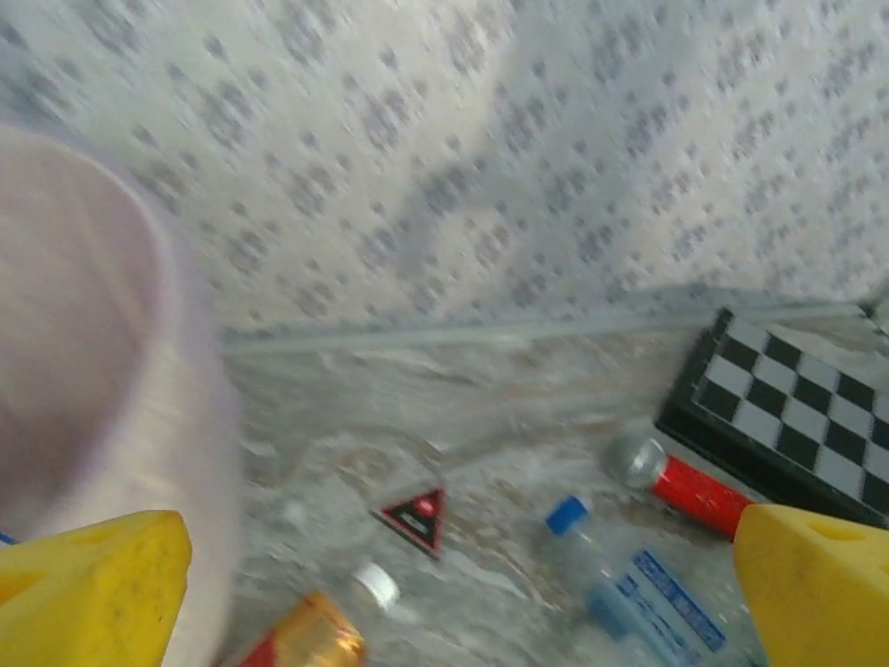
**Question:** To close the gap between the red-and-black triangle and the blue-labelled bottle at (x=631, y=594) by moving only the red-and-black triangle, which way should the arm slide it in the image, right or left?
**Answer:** right

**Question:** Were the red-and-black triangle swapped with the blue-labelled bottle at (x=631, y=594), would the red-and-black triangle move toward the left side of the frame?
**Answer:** no

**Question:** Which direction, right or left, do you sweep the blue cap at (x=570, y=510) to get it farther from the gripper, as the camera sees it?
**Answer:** right

